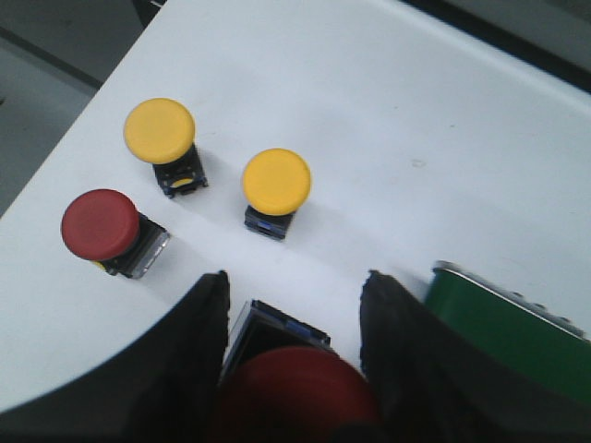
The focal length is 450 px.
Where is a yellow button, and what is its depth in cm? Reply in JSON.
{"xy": [159, 131], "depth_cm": 24.7}
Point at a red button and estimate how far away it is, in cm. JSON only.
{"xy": [102, 221], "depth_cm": 23.4}
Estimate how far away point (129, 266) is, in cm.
26.9
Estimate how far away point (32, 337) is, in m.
0.286
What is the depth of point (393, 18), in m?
0.366
